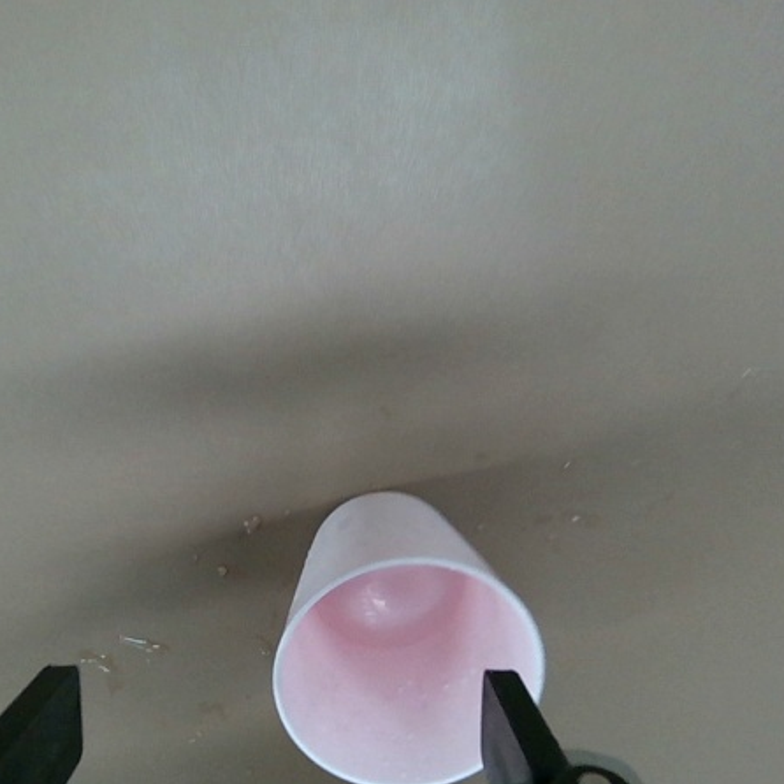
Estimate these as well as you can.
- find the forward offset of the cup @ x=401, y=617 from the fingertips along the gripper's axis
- 10.4 centimetres
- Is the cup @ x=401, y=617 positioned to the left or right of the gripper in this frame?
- right
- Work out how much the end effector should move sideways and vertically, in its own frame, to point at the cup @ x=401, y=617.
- 4.0 centimetres to the right, 2.2 centimetres down
